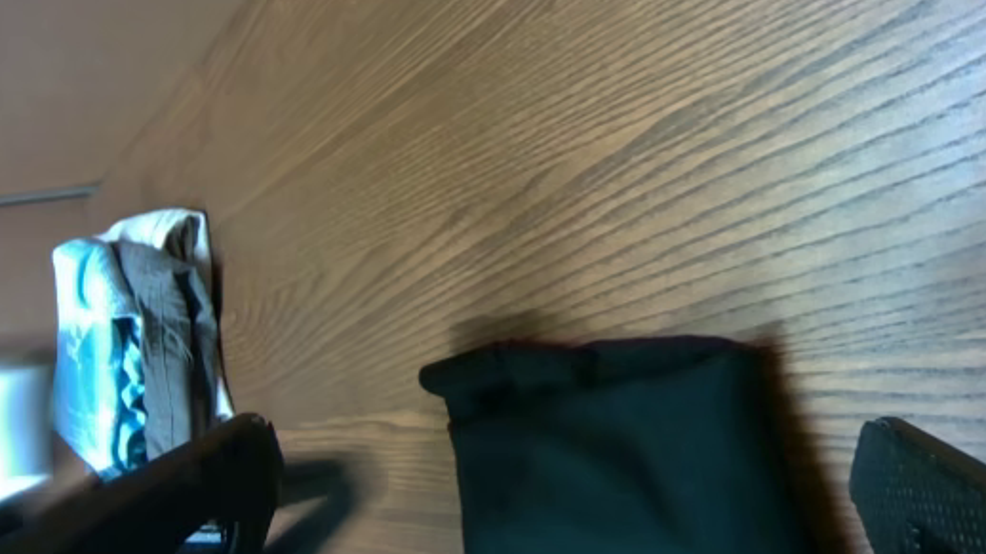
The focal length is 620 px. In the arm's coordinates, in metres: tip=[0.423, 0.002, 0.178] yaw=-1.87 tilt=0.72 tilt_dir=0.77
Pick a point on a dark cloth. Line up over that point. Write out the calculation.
Dark cloth: pixel (623, 471)
Spot straight below the gripper: (860, 273)
Error right in the image ≈ -0.084 m
Error up in the image ≈ -0.093 m
Image right, in the arm's axes = (cos(yaw), sin(yaw)) = (cos(-1.87), sin(-1.87)) = (-0.295, -0.956)
Image up, in the arm's axes = (-sin(yaw), cos(yaw)) = (0.956, -0.295)
Move = error right × image right + error up × image up = -0.084 × (-0.295, -0.956) + (-0.093) × (0.956, -0.295) = (-0.064, 0.108) m
Goal = tip + move = (0.423, 0.002) + (-0.064, 0.108) = (0.359, 0.110) m
Distance to move = √((-0.064)² + 0.108²) = 0.126 m
Already lined up (within 0.02 m)? 0.126 ≥ 0.02, so no
